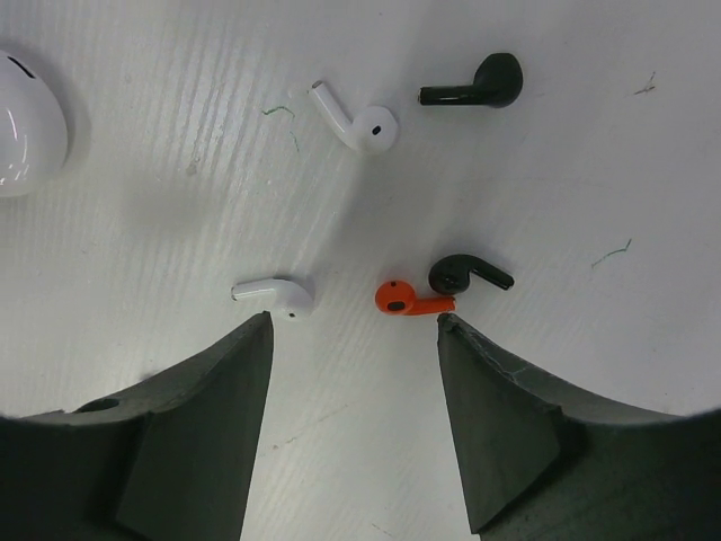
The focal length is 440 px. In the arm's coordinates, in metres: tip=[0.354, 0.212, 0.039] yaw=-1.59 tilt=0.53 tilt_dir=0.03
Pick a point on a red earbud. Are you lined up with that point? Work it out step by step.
Red earbud: pixel (397, 299)
Where the gripper would land: (357, 289)
Error right in the image ~ 0.015 m
Error up in the image ~ 0.000 m
Image right, in the arm's axes = (cos(yaw), sin(yaw)) = (cos(-1.59), sin(-1.59)) = (-0.019, -1.000)
Image up, in the arm's axes = (-sin(yaw), cos(yaw)) = (1.000, -0.019)
Move = error right * image right + error up * image up = 0.015 * (-0.019, -1.000) + 0.000 * (1.000, -0.019) = (0.000, -0.015) m
New position = tip + move = (0.354, 0.212) + (0.000, -0.015) = (0.354, 0.197) m
Distance to move = sqrt(0.000**2 + (-0.015)**2) = 0.015 m
Lined up (within 0.02 m)? 0.015 < 0.02, so yes
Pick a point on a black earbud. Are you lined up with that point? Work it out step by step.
Black earbud: pixel (448, 276)
Where the gripper would land: (357, 289)
Error right in the image ~ 0.034 m
Error up in the image ~ 0.009 m
Image right, in the arm's axes = (cos(yaw), sin(yaw)) = (cos(-1.59), sin(-1.59)) = (-0.019, -1.000)
Image up, in the arm's axes = (-sin(yaw), cos(yaw)) = (1.000, -0.019)
Move = error right * image right + error up * image up = 0.034 * (-0.019, -1.000) + 0.009 * (1.000, -0.019) = (0.008, -0.034) m
New position = tip + move = (0.354, 0.212) + (0.008, -0.034) = (0.362, 0.178) m
Distance to move = sqrt(0.008**2 + (-0.034)**2) = 0.035 m
Lined up (within 0.02 m)? 0.035 >= 0.02, so no
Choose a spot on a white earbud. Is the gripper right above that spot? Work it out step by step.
White earbud: pixel (372, 134)
Where the gripper would land: (357, 289)
Error right in the image ~ 0.006 m
Error up in the image ~ 0.060 m
Image right, in the arm's axes = (cos(yaw), sin(yaw)) = (cos(-1.59), sin(-1.59)) = (-0.019, -1.000)
Image up, in the arm's axes = (-sin(yaw), cos(yaw)) = (1.000, -0.019)
Move = error right * image right + error up * image up = 0.006 * (-0.019, -1.000) + 0.060 * (1.000, -0.019) = (0.060, -0.007) m
New position = tip + move = (0.354, 0.212) + (0.060, -0.007) = (0.414, 0.205) m
Distance to move = sqrt(0.060**2 + (-0.007)**2) = 0.060 m
Lined up (within 0.02 m)? 0.060 >= 0.02, so no
